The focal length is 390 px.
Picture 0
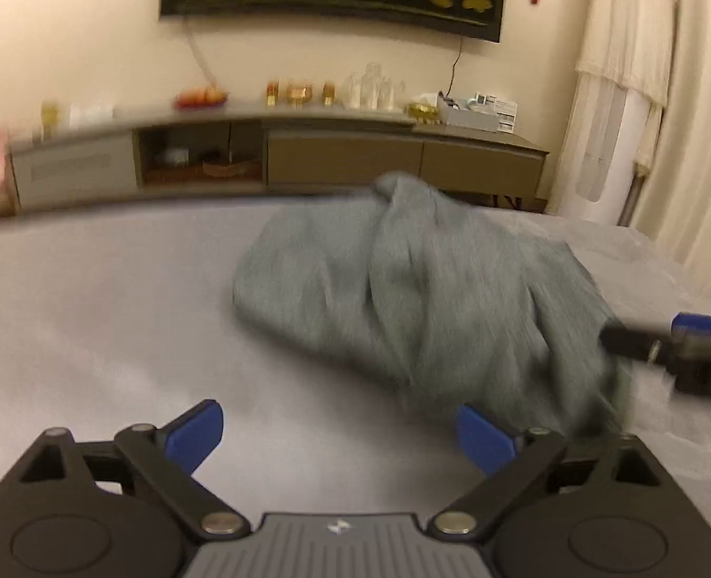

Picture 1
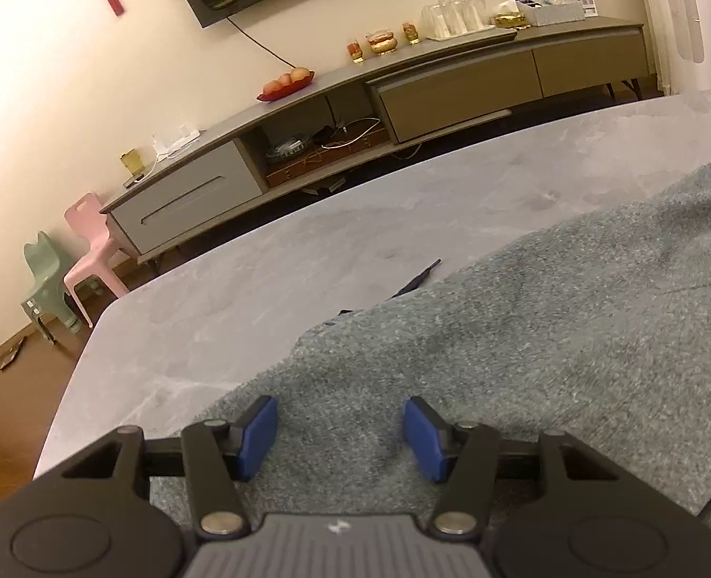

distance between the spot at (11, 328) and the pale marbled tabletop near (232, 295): 2983 mm
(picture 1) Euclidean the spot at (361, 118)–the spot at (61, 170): 1498 mm
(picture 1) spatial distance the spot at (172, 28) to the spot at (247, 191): 813 mm
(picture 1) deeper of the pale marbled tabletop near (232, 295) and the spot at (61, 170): The spot at (61, 170)
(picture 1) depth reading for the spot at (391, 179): 408 mm
